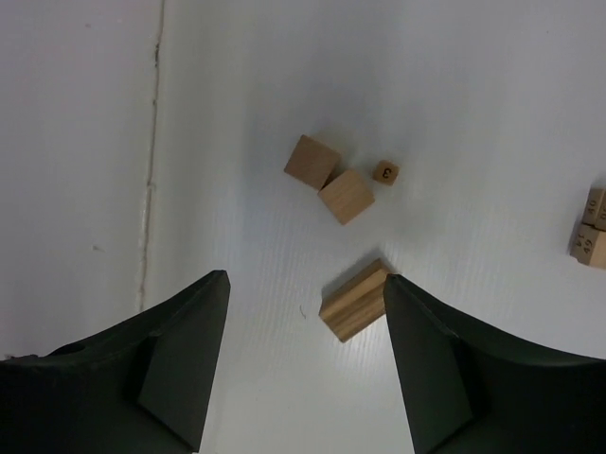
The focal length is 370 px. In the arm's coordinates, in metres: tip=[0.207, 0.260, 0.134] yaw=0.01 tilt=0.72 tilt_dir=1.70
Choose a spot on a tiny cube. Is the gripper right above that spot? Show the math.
Tiny cube: at (312, 163)
Where the gripper would land: (323, 233)
Offset right in the picture ≈ -0.006 m
Offset up in the picture ≈ 0.054 m
Picture right, in the arm's axes = (cos(yaw), sin(yaw)) = (cos(0.01), sin(0.01)) = (1.000, 0.010)
Picture up, in the arm's axes = (-sin(yaw), cos(yaw)) = (-0.010, 1.000)
Move = offset right * picture right + offset up * picture up = -0.006 * (1.000, 0.010) + 0.054 * (-0.010, 1.000) = (-0.007, 0.054) m
Target = tip + move = (0.207, 0.260) + (-0.007, 0.054) = (0.200, 0.314) m
Distance to move = sqrt((-0.007)^2 + 0.054^2) = 0.054 m
Lined up (within 0.02 m)? 0.054 >= 0.02, so no
